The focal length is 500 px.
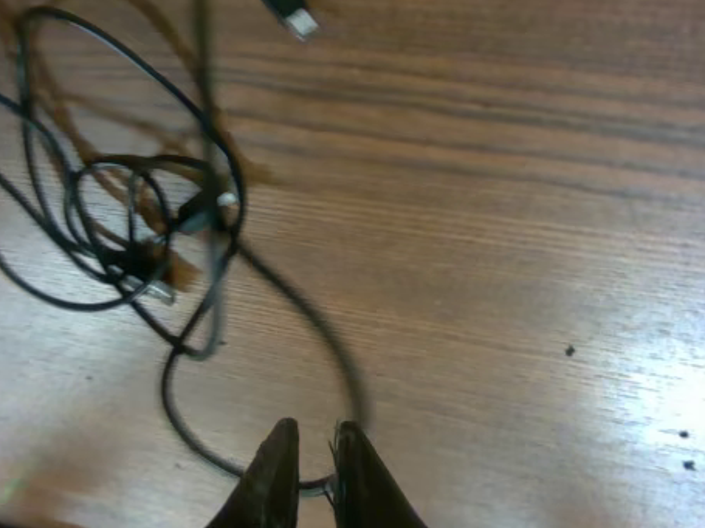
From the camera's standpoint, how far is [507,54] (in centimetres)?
15.8

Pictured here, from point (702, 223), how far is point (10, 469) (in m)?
0.415

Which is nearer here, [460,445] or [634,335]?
[634,335]

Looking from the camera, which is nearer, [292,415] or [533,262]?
[533,262]

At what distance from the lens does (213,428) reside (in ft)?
0.870

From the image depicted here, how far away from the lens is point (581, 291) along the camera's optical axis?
7.38 inches

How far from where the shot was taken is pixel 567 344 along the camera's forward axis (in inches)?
7.82

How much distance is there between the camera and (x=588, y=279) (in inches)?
7.28

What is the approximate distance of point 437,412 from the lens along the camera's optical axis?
0.745 feet

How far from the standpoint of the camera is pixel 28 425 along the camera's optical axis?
303mm

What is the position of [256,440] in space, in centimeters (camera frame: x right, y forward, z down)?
(-5.1, 26.2, 9.3)

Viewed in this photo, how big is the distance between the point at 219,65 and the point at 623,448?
22.1cm

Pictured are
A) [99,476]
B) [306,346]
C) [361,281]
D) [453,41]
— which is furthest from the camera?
[99,476]

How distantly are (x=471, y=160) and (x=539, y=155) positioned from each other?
0.022m

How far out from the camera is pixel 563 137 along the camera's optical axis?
0.543ft

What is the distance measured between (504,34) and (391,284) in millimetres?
97

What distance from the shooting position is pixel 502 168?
6.83 inches

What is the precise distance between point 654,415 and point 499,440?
61 millimetres

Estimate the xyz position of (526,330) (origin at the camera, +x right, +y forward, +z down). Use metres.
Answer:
(0.067, 0.200, 0.026)

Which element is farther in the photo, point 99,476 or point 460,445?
point 99,476

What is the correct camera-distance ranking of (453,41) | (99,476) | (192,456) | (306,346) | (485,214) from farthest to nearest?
(99,476), (192,456), (306,346), (485,214), (453,41)

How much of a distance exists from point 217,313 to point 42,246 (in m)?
0.093

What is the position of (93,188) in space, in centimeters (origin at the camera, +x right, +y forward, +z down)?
(-11.3, 21.3, -3.3)
